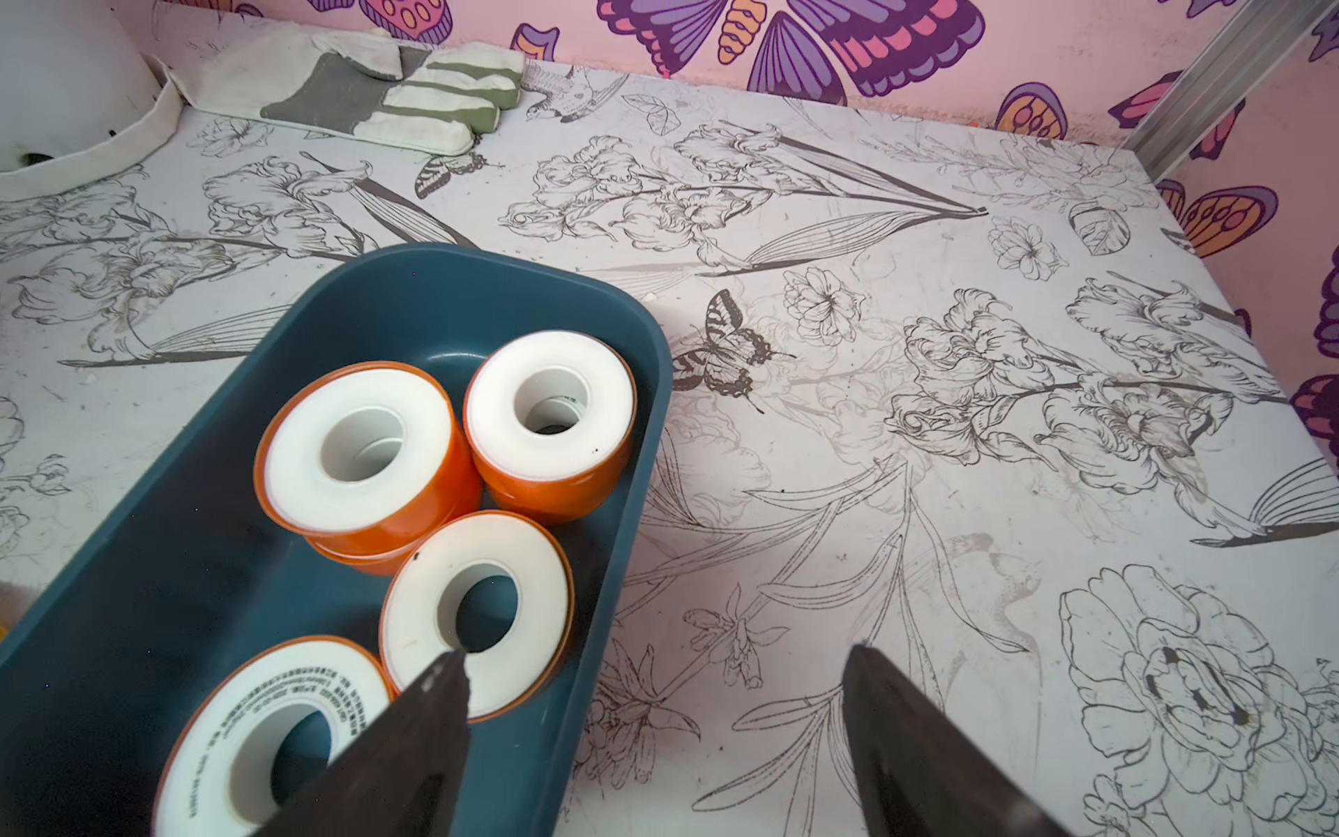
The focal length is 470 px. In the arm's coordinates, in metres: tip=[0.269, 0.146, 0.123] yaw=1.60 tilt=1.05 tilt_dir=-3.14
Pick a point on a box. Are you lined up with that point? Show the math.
Box: at (181, 581)
Where the gripper would land if it went straight down: (644, 714)
Gap right in the image ≈ -0.174 m
Gap up in the image ≈ 0.035 m
Image right, in the arm's axes = (cos(yaw), sin(yaw)) = (cos(1.60), sin(1.60)) = (-0.029, 1.000)
Image up, in the arm's axes = (-sin(yaw), cos(yaw)) = (-1.000, -0.029)
Move = gap right * image right + gap up * image up = -0.174 * (-0.029, 1.000) + 0.035 * (-1.000, -0.029) = (-0.030, -0.175) m
Target = tip + move = (0.269, 0.146) + (-0.030, -0.175) = (0.239, -0.029) m
Distance to move = sqrt((-0.030)^2 + (-0.175)^2) = 0.178 m
Lined up (within 0.02 m)? 0.178 >= 0.02, so no
